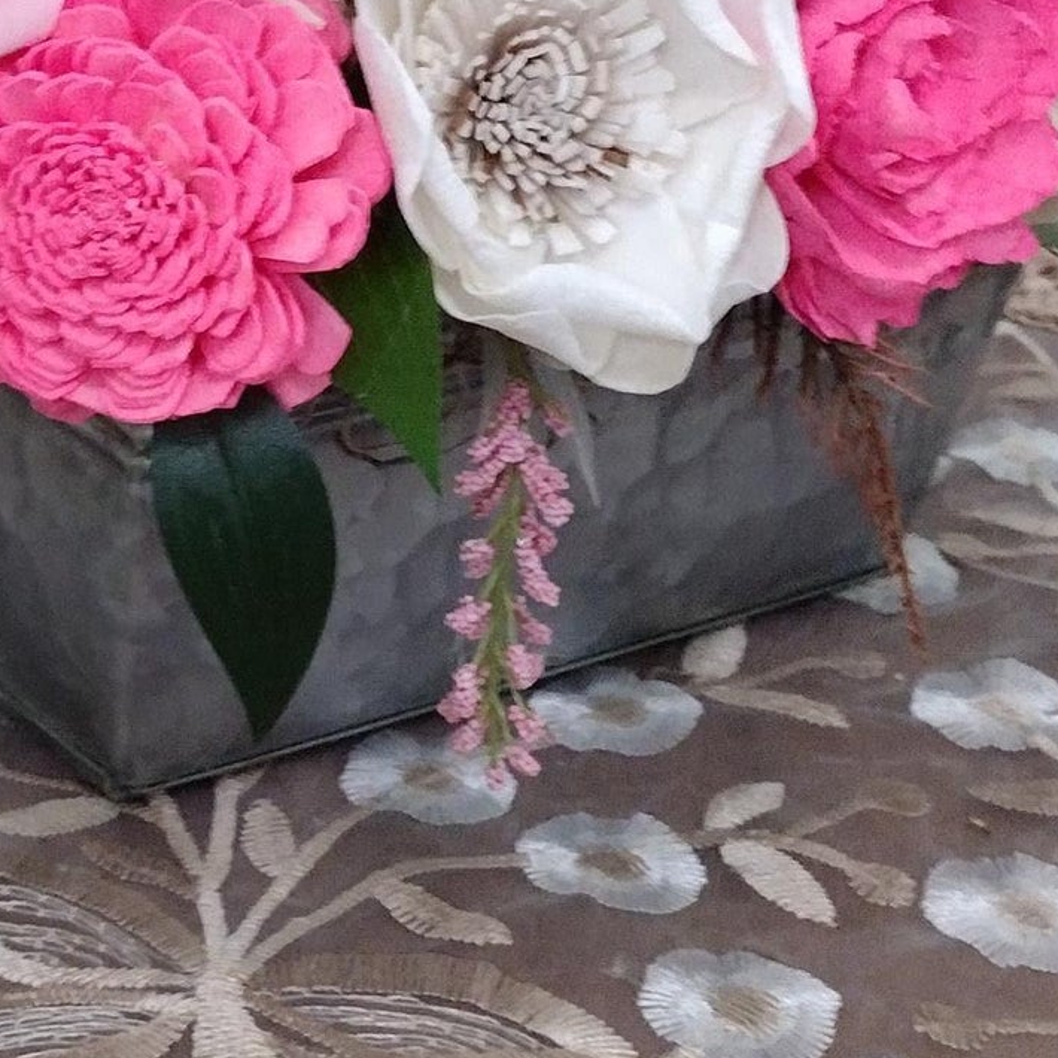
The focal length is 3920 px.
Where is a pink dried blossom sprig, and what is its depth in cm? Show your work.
Location: (508, 571)
Opposite edges: (493, 771), (523, 352)
Size in the image = sqrt((523 - 493)^2 + (771 - 352)^2) = 420 px
Actual size: about 7.0 cm
Distance = focal length * actual size / size in the image = 3920 * 7.0 / 420 = 65.3 cm
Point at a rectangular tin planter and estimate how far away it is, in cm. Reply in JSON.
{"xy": [125, 625], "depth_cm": 68.5}
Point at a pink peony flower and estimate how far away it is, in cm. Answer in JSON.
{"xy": [923, 96], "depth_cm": 65.2}
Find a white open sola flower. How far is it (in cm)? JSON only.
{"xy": [581, 93], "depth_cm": 63.7}
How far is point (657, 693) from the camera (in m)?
0.751
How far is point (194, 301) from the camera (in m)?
0.617
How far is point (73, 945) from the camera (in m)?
0.663
